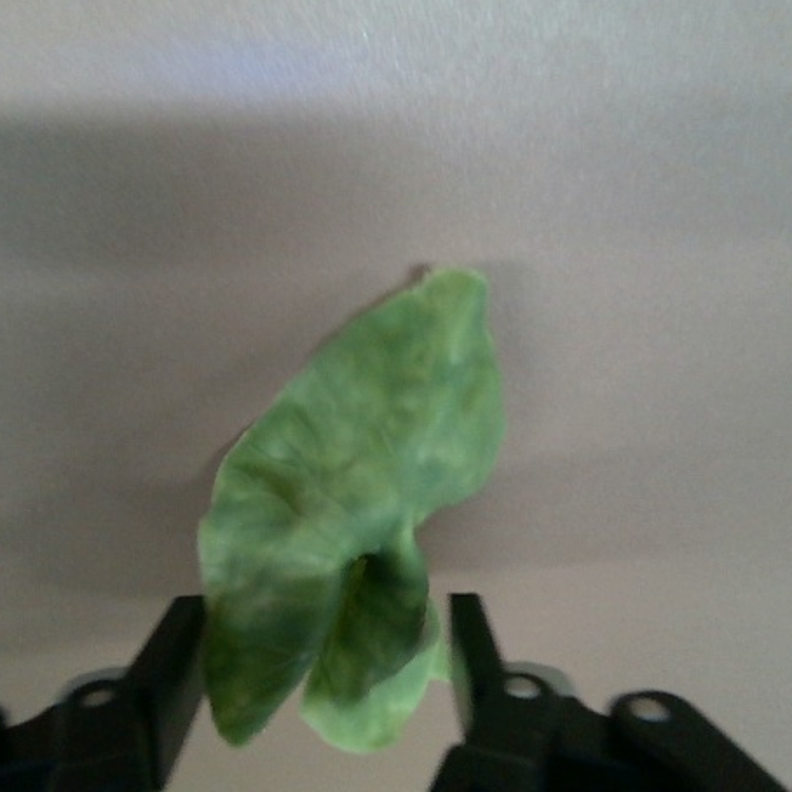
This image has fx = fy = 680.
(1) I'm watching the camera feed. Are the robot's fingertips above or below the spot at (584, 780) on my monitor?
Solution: above
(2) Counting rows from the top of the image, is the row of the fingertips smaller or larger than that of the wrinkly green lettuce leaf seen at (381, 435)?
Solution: larger
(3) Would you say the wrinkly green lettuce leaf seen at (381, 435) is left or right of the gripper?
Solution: right
